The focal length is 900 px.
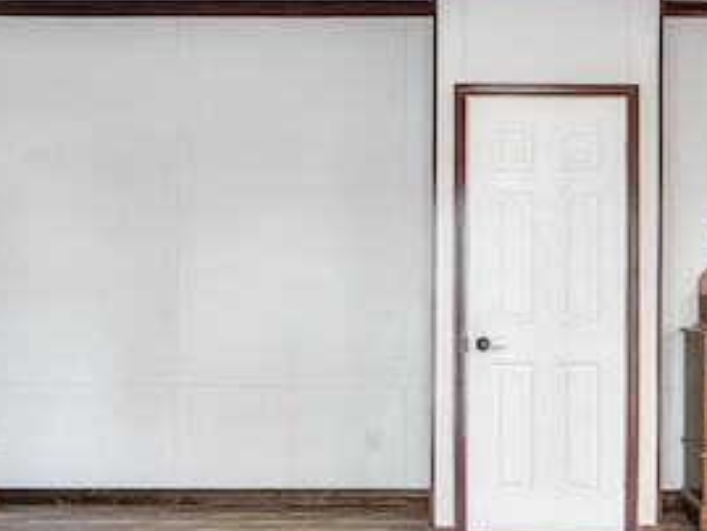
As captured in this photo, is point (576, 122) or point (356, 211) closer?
point (576, 122)

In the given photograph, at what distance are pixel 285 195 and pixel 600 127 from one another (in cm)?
188

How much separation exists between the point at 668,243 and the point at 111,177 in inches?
124

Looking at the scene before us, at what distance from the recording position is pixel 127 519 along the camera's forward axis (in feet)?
16.4

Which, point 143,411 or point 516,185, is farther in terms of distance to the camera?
point 143,411

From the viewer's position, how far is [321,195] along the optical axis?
5183 millimetres

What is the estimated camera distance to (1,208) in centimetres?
553

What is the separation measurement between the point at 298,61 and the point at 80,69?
1228 mm

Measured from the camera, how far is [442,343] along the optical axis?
14.1 feet

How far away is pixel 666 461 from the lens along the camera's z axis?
15.4 ft

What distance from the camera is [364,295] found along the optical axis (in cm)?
513

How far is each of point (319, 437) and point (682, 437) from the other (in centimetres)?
202

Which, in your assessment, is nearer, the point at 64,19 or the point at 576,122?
the point at 576,122

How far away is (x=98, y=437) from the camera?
538 cm

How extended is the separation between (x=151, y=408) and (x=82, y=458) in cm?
48

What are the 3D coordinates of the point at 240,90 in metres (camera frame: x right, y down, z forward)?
(-0.60, -0.98, 5.31)

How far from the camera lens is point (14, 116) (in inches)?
219

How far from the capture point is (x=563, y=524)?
163 inches

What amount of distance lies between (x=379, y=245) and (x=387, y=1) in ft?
4.42

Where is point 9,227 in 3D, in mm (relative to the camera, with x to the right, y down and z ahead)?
(-1869, -207, 5523)

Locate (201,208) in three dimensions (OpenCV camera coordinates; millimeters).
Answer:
(-817, -312, 5313)
